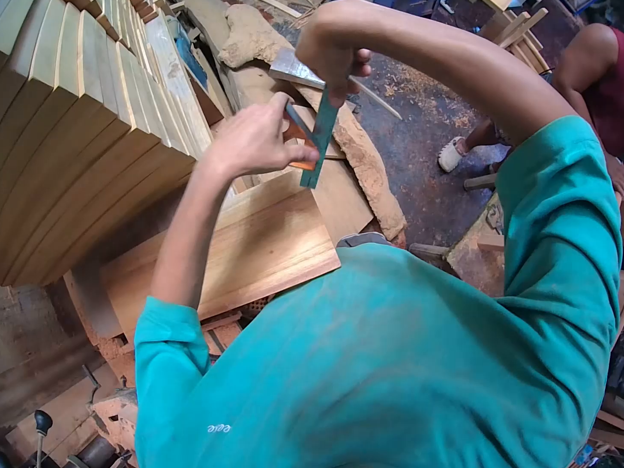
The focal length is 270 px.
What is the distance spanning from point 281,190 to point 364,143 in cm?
74.7

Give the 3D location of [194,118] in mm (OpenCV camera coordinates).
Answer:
(-255, -253, 498)

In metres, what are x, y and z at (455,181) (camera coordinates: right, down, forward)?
(0.843, -0.308, 1.373)

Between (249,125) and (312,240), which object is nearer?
(249,125)

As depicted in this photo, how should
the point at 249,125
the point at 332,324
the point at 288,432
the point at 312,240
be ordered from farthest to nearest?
the point at 312,240, the point at 332,324, the point at 249,125, the point at 288,432

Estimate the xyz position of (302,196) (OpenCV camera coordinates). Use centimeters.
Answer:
(-1.8, -6.8, 47.9)

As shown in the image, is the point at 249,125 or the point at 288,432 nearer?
the point at 288,432

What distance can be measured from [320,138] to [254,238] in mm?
224

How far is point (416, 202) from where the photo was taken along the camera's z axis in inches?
53.82

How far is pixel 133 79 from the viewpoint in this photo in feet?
0.888

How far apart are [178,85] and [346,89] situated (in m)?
0.463

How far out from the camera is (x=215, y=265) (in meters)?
0.469

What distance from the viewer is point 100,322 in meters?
0.495

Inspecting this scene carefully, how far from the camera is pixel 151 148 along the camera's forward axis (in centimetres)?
31.2

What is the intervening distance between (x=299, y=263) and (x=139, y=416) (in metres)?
0.362

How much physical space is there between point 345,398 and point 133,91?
0.449 m

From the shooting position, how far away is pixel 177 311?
283 millimetres

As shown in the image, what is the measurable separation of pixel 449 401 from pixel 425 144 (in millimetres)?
1464

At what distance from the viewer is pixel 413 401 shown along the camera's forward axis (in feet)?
0.588

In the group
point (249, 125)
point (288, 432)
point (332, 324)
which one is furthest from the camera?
point (332, 324)

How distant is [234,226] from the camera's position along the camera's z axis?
0.472 metres

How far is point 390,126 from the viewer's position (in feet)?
4.465
